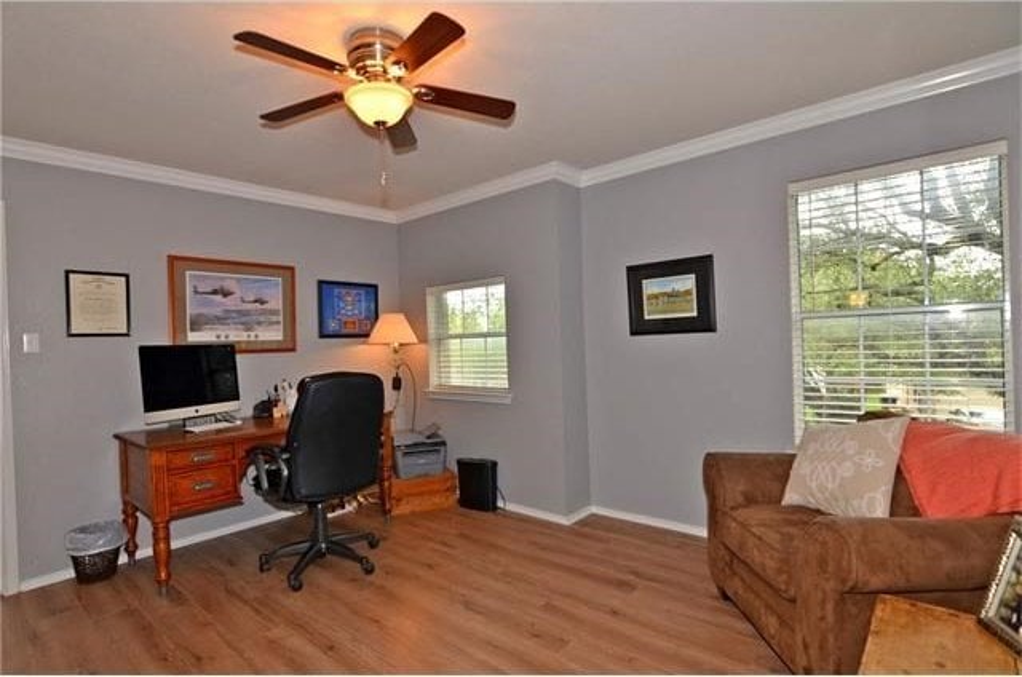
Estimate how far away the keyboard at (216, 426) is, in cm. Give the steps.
Opposite edges: (184, 430), (242, 421)
Real size ≈ 34.6 cm
Size in the image = √((242 - 184)² + (430 - 421)²) = 59 px
Focal length ≈ 530 px
Distance = focal length · real size / size in the image = 530 · 34.6 / 59 = 310.8 cm
